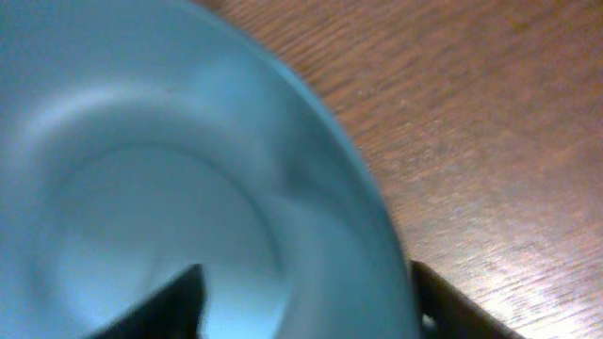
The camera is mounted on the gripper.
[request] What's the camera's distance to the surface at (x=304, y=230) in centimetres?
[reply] 11.1cm
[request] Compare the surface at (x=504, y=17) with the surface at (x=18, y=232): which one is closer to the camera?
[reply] The surface at (x=504, y=17)
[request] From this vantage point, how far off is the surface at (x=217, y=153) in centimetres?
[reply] 11.4cm
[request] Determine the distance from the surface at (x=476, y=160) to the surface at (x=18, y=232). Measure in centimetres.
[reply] 18.7cm
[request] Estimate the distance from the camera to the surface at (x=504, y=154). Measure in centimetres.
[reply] 10.6cm
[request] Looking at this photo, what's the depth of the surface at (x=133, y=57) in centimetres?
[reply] 11.4cm
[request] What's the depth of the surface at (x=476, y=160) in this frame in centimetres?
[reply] 10.8cm
